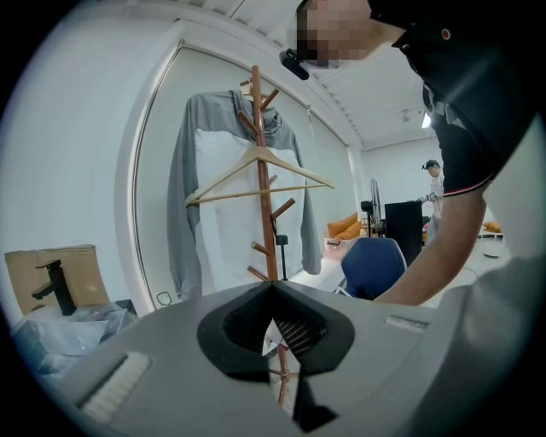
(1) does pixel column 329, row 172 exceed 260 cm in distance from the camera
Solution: No.
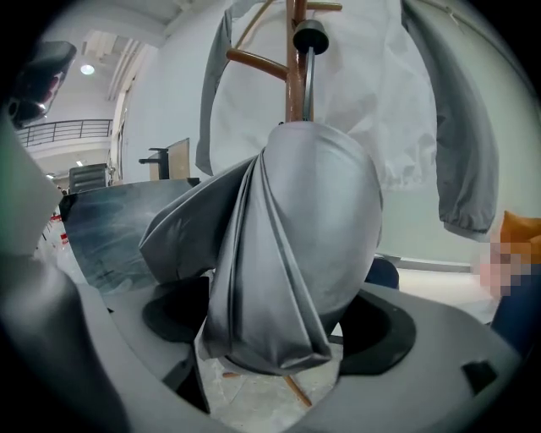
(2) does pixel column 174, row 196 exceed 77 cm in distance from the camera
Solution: No.
